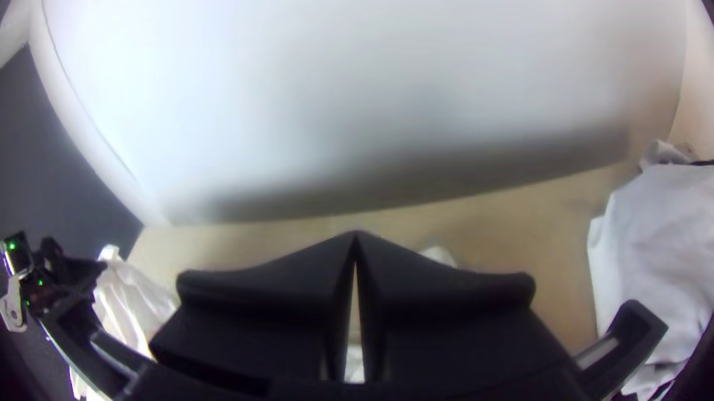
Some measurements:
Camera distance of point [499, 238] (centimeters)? 20.9
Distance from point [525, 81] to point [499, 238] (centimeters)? 27.6
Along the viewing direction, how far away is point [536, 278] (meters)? 0.164
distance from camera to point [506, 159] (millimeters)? 445
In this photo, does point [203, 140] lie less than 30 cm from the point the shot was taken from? no
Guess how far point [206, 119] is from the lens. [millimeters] 479
